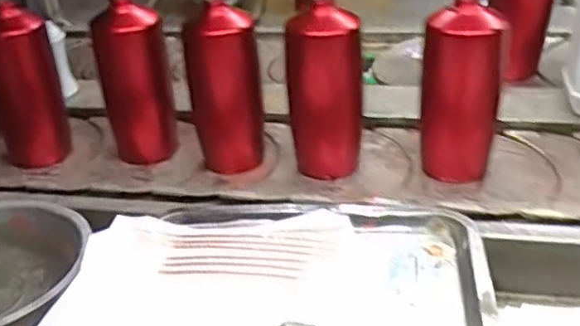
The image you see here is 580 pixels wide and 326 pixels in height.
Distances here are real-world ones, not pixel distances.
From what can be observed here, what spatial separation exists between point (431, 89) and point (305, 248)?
21.6 cm

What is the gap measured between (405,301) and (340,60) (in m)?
0.281

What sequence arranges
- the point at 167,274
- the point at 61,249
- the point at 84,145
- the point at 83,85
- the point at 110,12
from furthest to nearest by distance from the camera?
the point at 83,85
the point at 84,145
the point at 110,12
the point at 61,249
the point at 167,274

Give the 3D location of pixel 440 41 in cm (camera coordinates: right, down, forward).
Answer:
(14.8, -11.9, 65.2)

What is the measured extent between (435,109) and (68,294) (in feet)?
1.317

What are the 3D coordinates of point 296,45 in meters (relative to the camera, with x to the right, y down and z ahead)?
(0.006, -0.122, 0.680)

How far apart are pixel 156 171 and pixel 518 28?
0.517 m

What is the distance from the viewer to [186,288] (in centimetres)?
54.6

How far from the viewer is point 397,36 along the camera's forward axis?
105.6 cm

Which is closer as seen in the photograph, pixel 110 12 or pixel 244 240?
pixel 244 240

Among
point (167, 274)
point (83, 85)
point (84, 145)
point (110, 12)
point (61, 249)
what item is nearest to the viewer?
point (167, 274)

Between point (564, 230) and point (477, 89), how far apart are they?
0.526 feet

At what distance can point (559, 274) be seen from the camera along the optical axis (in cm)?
64.1

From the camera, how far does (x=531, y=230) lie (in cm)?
61.7

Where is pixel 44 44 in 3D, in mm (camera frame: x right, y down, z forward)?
(-293, -141, 771)

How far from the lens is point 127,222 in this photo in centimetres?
60.9

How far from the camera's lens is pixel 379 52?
1.027 m

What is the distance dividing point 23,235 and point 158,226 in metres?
0.148

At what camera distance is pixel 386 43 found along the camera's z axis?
1045 millimetres

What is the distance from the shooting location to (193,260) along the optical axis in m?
0.569

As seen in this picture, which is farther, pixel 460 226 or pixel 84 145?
pixel 84 145

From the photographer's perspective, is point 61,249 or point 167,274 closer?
point 167,274

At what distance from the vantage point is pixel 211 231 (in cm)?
62.0
